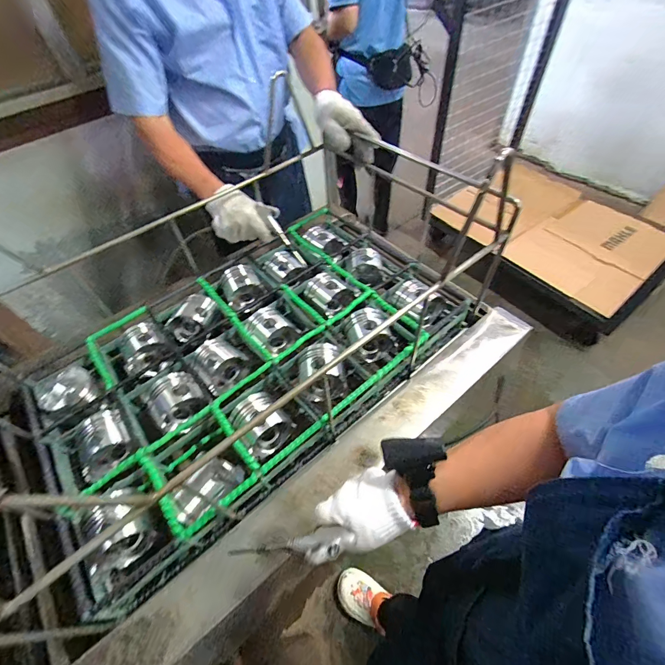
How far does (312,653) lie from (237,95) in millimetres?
1524

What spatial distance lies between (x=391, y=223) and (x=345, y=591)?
184.5cm

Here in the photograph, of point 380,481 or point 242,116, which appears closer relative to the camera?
point 380,481

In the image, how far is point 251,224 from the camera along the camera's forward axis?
76.2cm

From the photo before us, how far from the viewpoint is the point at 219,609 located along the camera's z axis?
488 mm

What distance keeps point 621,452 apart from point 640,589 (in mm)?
82

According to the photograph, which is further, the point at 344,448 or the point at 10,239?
the point at 10,239

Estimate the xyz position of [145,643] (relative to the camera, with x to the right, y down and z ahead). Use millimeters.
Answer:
(-251, 418, 468)

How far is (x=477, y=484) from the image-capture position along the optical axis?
1.267 feet

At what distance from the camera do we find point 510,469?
0.375 metres

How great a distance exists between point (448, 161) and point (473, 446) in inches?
77.52

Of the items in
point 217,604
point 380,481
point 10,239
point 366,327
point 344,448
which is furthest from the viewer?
point 10,239

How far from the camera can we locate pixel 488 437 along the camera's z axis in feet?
1.292

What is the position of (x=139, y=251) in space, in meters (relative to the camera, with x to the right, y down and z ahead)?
(-0.720, -0.303, 1.264)

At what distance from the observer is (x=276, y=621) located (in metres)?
1.036

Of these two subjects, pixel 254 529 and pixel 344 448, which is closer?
pixel 254 529

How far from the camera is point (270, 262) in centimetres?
86.6

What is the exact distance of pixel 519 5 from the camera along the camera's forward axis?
176.9cm

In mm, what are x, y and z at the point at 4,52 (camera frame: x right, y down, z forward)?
(-766, -654, 776)

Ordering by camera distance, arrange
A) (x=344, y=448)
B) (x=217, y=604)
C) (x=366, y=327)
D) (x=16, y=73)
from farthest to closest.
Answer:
1. (x=16, y=73)
2. (x=366, y=327)
3. (x=344, y=448)
4. (x=217, y=604)

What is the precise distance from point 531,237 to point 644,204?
1.015 m

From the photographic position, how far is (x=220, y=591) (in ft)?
1.636

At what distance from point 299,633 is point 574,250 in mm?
1834
